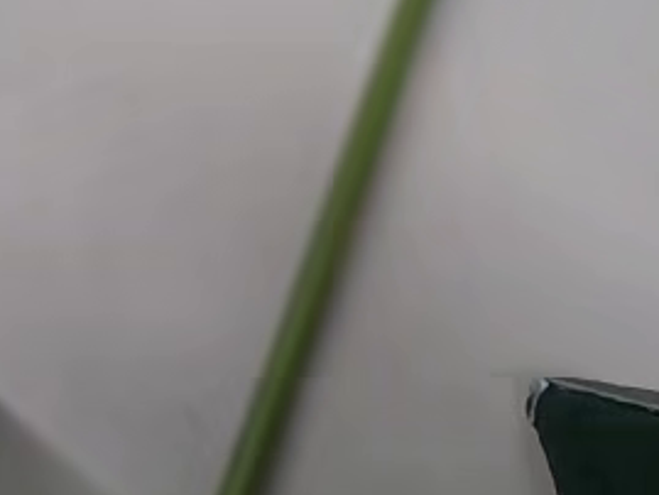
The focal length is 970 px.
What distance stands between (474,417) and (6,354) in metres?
0.050

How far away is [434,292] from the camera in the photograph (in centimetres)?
11.0

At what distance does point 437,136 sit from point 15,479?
0.200 ft

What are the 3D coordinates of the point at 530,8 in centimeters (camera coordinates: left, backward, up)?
(-2.3, -12.5, 2.8)

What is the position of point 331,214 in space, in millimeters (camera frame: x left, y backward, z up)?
(0, -110, 4)

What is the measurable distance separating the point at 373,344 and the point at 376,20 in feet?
0.130

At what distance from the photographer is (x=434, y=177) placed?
0.376 feet

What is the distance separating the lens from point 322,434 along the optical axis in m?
0.102

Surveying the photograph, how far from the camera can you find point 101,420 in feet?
0.321

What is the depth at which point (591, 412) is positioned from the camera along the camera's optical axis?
0.094 meters

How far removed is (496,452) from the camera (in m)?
0.105

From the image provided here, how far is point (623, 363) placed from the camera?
0.366 ft

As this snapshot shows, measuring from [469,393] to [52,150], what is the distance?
0.173ft

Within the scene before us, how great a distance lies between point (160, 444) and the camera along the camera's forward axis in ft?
0.323

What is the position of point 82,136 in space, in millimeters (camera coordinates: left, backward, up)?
(28, -108, 13)

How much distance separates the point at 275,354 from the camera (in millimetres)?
104

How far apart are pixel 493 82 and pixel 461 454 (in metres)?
0.044
